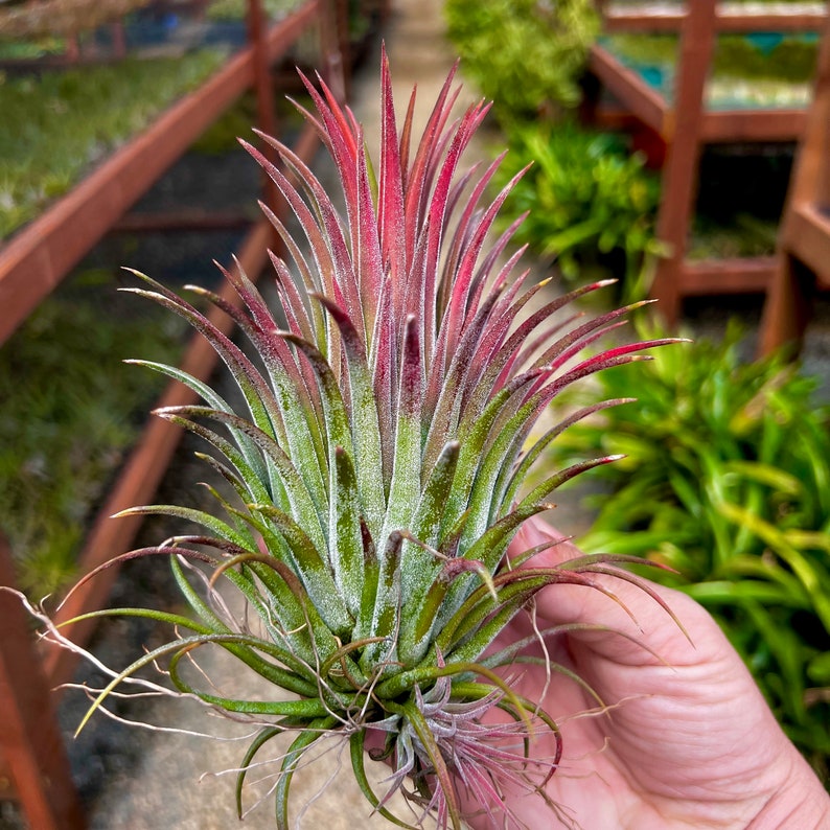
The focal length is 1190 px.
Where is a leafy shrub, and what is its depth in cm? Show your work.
Location: (581, 196)
Opposite edges: (510, 141), (656, 250)
Size in pixels = sqrt((656 - 510)^2 + (250 - 141)^2) = 182 px
True size: about 45.0 cm
Depth = focal length * true size / size in pixels = 1190 * 45.0 / 182 = 294.2 cm
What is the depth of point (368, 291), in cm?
100.3
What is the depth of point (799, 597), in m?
1.633
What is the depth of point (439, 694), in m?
0.999
